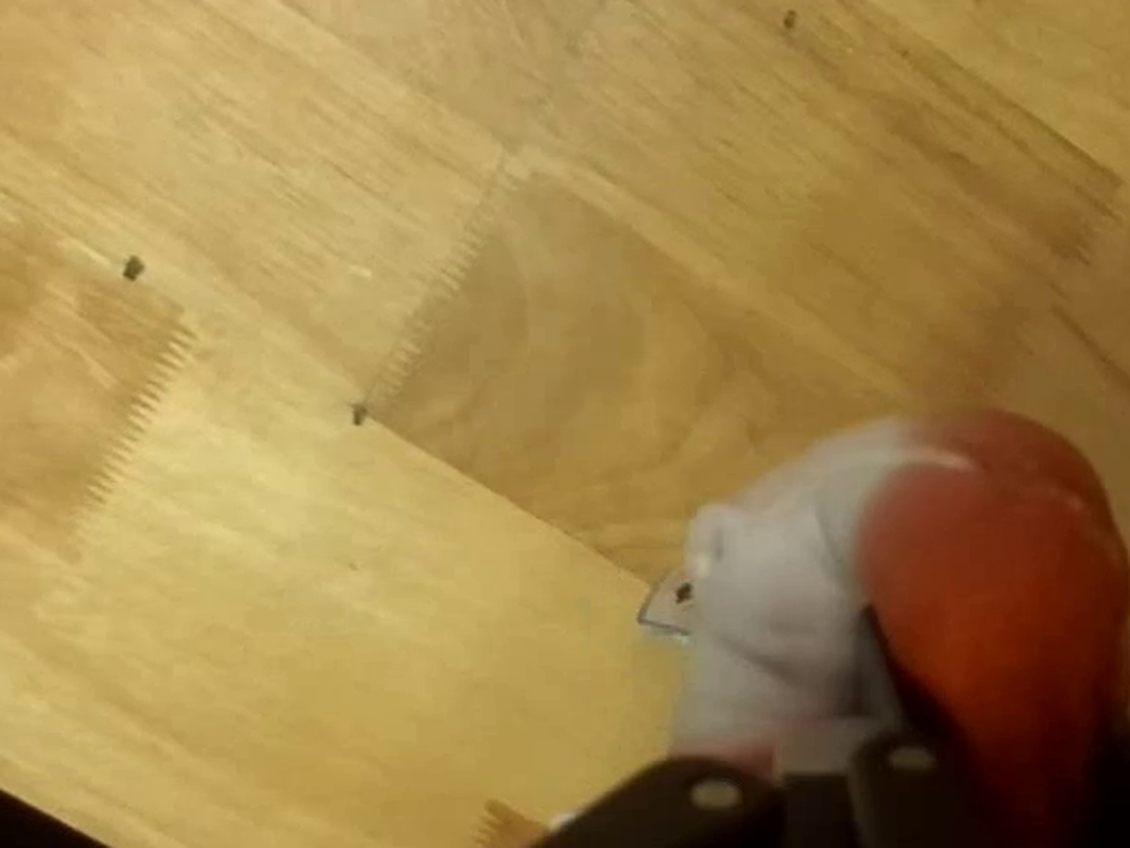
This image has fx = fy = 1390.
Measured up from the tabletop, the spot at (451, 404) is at 0.0 cm.
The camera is 35.4 cm above the tabletop.
